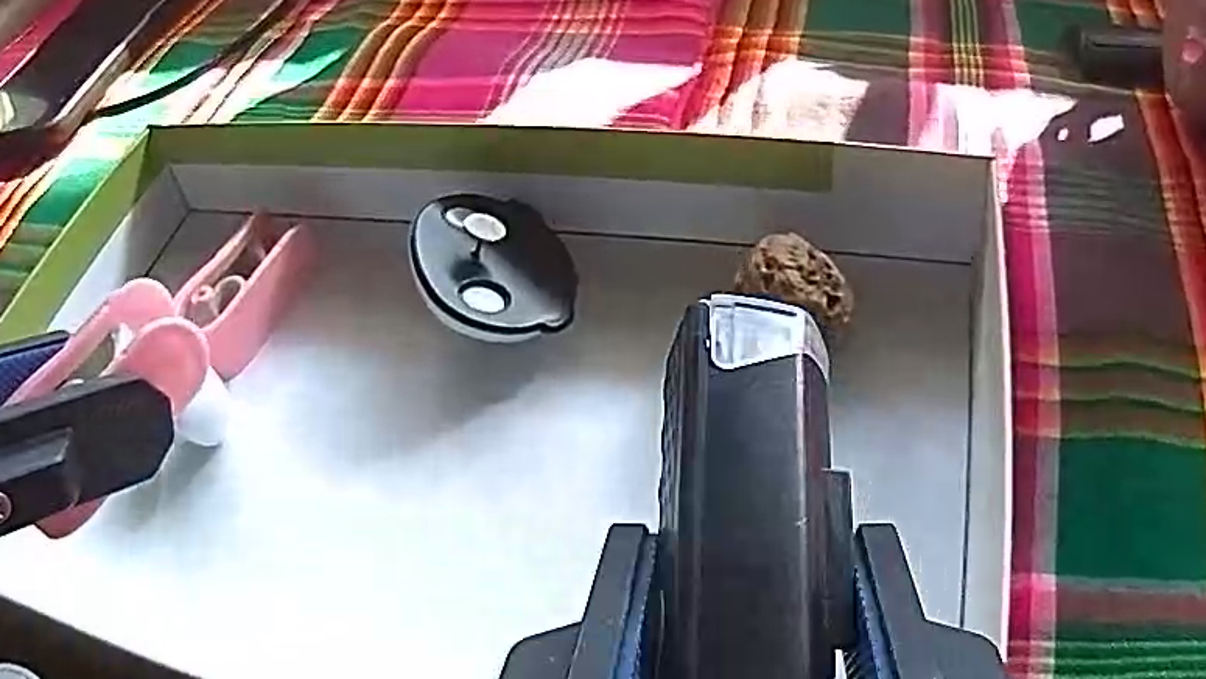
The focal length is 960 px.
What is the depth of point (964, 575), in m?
0.179
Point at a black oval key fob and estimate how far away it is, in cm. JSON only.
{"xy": [492, 271], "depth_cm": 21.7}
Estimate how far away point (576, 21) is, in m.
0.330
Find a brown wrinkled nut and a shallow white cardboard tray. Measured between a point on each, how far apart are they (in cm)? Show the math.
Brown wrinkled nut: at (786, 271), depth ≈ 19.7 cm
Shallow white cardboard tray: at (405, 503), depth ≈ 19.6 cm
Gap across the image ≈ 9.6 cm
Depth gap = 19.7 − 19.6 = 0.1 cm
Total distance = √(gap across the image² + depth gap²) = √(9.6² + 0.1²) = 9.6 cm
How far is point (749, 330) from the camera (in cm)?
12.1
